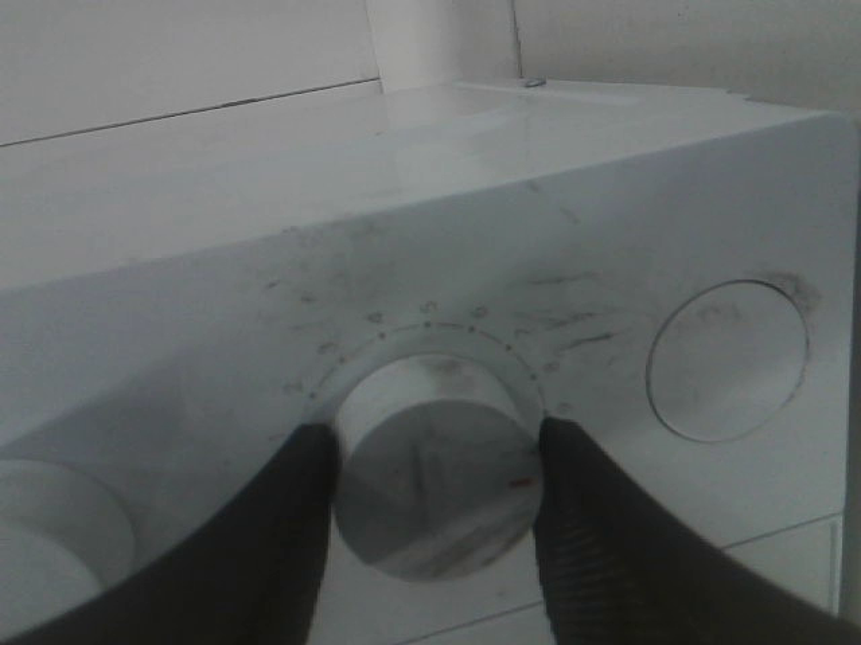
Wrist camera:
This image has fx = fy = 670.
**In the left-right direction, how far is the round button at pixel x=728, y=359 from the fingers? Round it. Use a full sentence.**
Taken left-right from the claw, the round button at pixel x=728, y=359 is located 0.06m to the right.

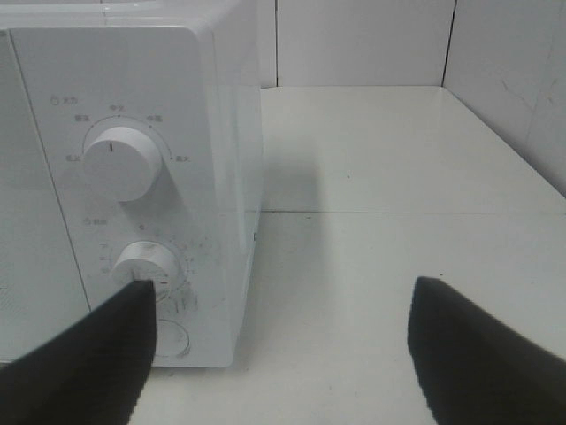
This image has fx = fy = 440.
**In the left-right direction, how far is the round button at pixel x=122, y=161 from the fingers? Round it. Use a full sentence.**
Taken left-right from the claw, the round button at pixel x=122, y=161 is located 0.08m to the left.

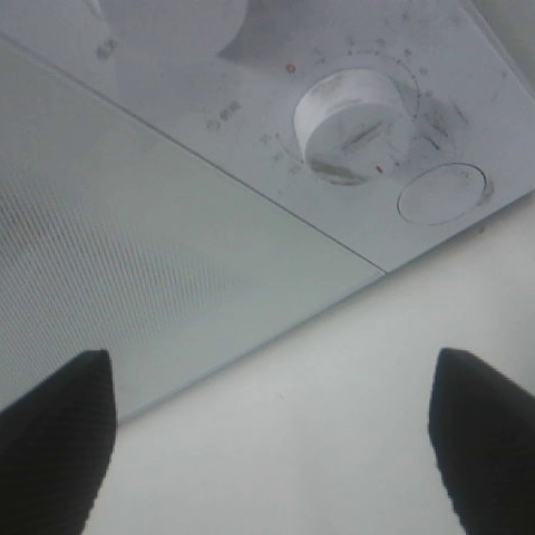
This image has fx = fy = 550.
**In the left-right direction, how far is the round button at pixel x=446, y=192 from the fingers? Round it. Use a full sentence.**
Taken left-right from the claw, the round button at pixel x=446, y=192 is located 0.07m to the right.

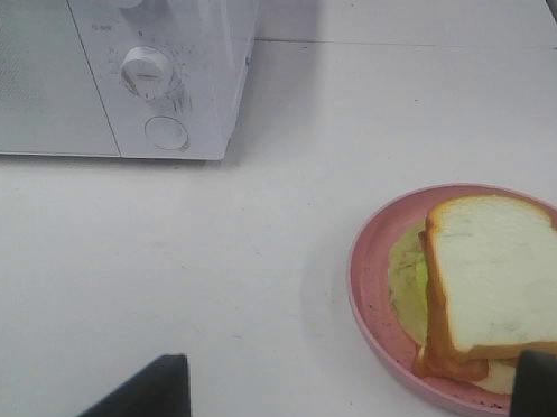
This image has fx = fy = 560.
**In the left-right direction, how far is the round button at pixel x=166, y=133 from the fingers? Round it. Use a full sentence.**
Taken left-right from the claw, the round button at pixel x=166, y=133 is located 0.15m to the left.

